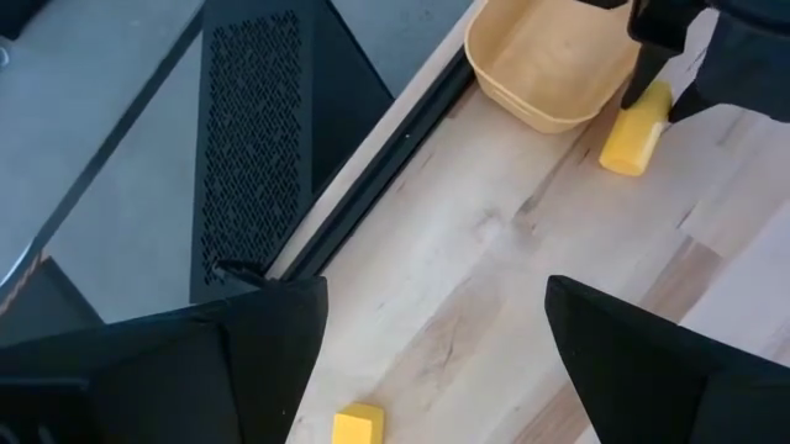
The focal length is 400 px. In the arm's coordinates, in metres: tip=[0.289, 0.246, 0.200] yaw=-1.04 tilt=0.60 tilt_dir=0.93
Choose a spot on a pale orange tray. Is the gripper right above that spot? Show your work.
Pale orange tray: at (543, 75)
Going straight down, the gripper lands at: (484, 303)
Error right in the picture ≈ 0.054 m
Error up in the picture ≈ 0.175 m
Picture right, in the arm's axes = (cos(yaw), sin(yaw)) = (cos(-1.04), sin(-1.04)) = (0.506, -0.862)
Picture up, in the arm's axes = (-sin(yaw), cos(yaw)) = (0.862, 0.506)
Move = error right × picture right + error up × picture up = 0.054 × (0.506, -0.862) + 0.175 × (0.862, 0.506) = (0.178, 0.042) m
New position = tip + move = (0.289, 0.246) + (0.178, 0.042) = (0.467, 0.288) m
Distance to move = √(0.178² + 0.042²) = 0.183 m
Lined up (within 0.02 m)? 0.183 ≥ 0.02, so no
